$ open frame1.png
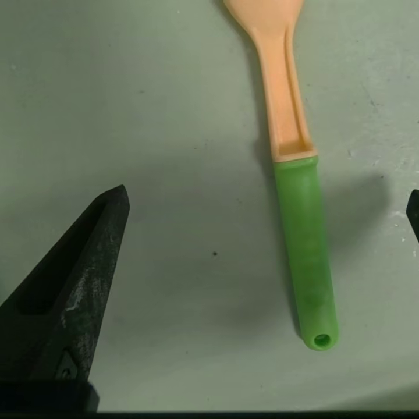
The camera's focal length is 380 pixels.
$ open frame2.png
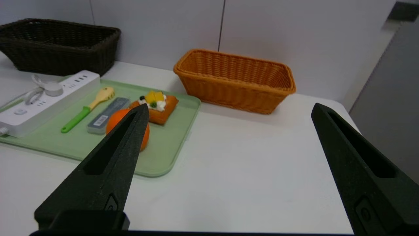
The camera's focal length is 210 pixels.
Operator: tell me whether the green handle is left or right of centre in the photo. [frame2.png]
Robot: Left
